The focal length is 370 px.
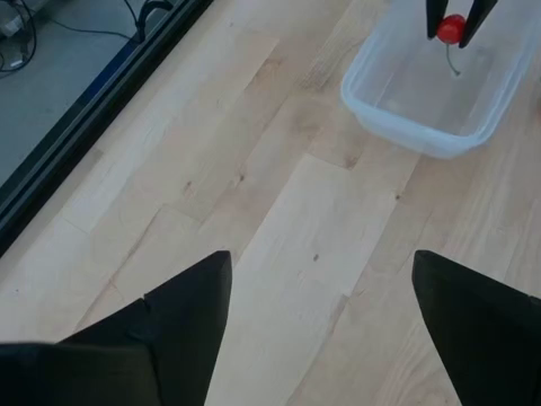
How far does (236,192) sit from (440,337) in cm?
25.9

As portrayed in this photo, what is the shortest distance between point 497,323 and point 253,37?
0.403 m

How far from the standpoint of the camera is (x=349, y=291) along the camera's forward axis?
277 mm

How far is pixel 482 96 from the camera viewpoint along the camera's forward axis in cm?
32.0

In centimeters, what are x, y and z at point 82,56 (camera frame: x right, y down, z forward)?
(-87.1, -68.1, 174.7)

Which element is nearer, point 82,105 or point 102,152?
point 102,152

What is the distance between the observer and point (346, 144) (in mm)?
329

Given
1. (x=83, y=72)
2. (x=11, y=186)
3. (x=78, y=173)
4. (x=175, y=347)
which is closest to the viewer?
(x=175, y=347)

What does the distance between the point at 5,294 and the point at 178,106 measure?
23.8 cm

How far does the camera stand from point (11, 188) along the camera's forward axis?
1.519 metres

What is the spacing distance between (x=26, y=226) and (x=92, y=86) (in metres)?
1.503

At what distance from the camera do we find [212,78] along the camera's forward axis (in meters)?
0.394

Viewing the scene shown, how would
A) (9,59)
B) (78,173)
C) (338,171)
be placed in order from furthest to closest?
(9,59), (78,173), (338,171)

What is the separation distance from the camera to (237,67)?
394 mm

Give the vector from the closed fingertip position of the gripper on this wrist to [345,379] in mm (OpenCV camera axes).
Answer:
(37, 105, 145)

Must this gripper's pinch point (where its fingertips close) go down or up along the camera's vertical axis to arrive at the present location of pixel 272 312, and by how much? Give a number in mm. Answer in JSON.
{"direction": "down", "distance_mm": 65}

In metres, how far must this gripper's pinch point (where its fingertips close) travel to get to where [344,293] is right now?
0.180

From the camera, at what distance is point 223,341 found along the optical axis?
28.2cm

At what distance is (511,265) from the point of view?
25.9cm

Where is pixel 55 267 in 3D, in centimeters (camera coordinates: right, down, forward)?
(-19.4, 5.9, 33.9)

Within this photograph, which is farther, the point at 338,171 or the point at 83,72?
the point at 83,72

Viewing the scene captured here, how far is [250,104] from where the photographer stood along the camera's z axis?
36.9 cm

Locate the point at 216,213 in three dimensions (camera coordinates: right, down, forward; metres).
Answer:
(-0.047, 0.010, 0.327)

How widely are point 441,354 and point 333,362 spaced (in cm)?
18.8

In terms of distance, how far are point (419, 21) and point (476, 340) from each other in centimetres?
38.4

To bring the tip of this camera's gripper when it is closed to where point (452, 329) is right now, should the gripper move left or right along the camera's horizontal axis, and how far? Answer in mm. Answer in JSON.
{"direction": "right", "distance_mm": 26}

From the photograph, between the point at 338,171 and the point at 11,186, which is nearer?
the point at 338,171
